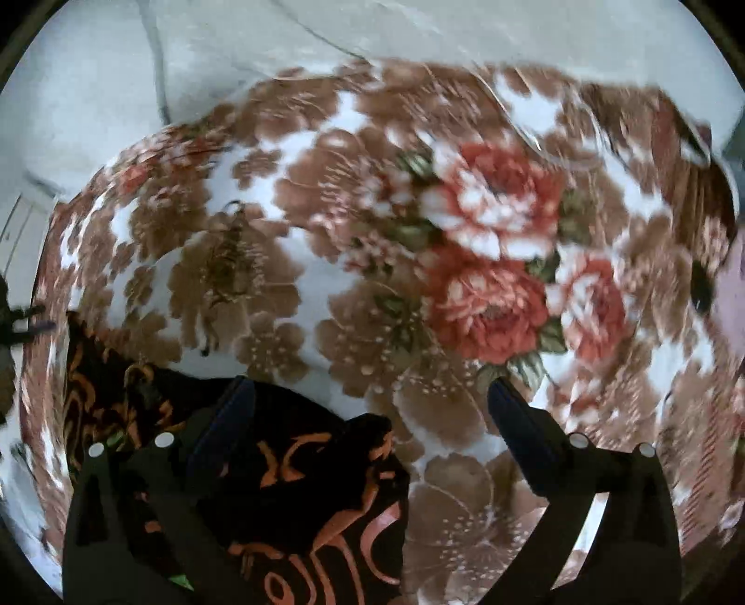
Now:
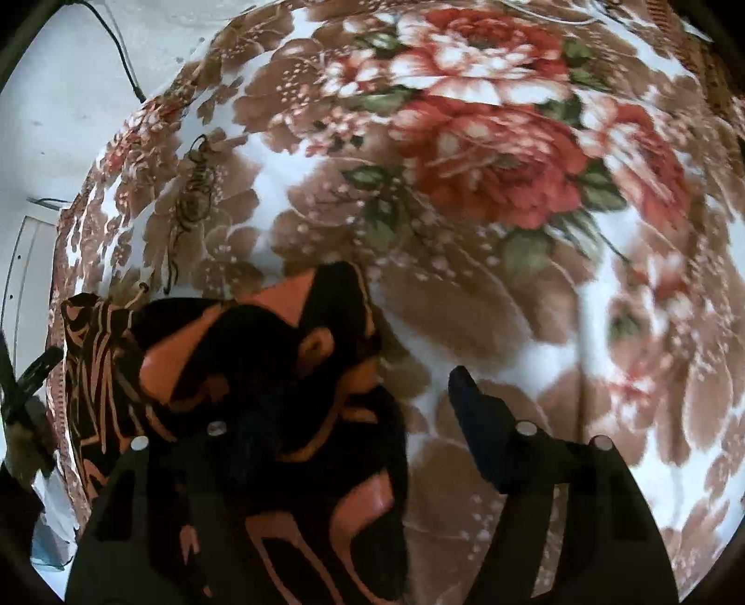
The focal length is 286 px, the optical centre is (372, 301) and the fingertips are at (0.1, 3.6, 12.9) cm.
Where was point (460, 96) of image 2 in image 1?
[471, 244]
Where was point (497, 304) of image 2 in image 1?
[469, 411]
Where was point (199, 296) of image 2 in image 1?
[245, 372]
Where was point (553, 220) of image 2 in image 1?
[513, 359]
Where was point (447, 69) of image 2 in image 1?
[465, 211]
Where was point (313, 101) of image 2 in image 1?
[351, 211]
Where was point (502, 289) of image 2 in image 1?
[473, 402]
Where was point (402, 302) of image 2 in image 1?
[412, 406]
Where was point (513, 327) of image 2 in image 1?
[477, 427]
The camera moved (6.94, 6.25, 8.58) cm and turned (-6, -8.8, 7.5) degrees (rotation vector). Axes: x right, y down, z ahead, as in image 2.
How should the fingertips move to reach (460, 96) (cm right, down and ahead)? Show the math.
Same point in image 1: (471, 244)
Lens distortion: too large to triangulate
Depth ≈ 18.6 cm
Right of the camera ≈ 7.4 cm
Down from the camera ≈ -17.2 cm
From the fingertips = (right, down, depth) - fingertips = (7.4, -17.2, 18.6) - (0.1, 3.6, 12.9) = (7.3, -20.8, 5.7) cm
Between the fingers? no
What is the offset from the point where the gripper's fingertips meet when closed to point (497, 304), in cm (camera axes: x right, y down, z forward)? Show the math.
Same point in image 1: (469, 411)
Lens distortion: too large to triangulate
Depth ≈ 15.3 cm
Right of the camera ≈ 7.1 cm
Down from the camera ≈ 0.2 cm
From the fingertips = (right, down, depth) - fingertips = (7.1, 0.2, 15.3) - (0.1, 3.6, 12.9) = (7.0, -3.4, 2.4) cm
Between the fingers? no
